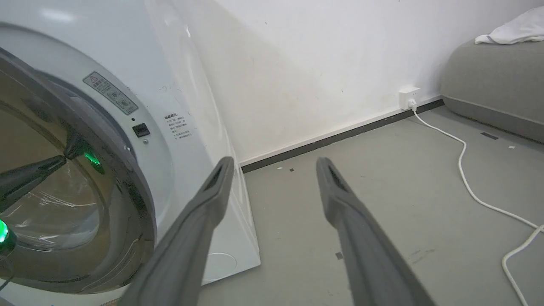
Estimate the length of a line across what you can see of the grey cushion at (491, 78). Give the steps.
Physical span ≈ 32.3 cm
Edges: (491, 44), (491, 126)
Apparent span = 126 - 44 = 82 px
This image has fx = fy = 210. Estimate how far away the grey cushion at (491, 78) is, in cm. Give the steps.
Depth = focal length × physical span / apparent span = 210 × 32.3 / 82 = 82.7 cm
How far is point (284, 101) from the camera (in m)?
0.93
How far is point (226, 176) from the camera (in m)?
0.10
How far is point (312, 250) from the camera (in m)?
0.62
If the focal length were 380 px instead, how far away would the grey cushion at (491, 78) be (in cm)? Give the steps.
Depth = focal length × physical span / apparent span = 380 × 32.3 / 82 = 149.7 cm
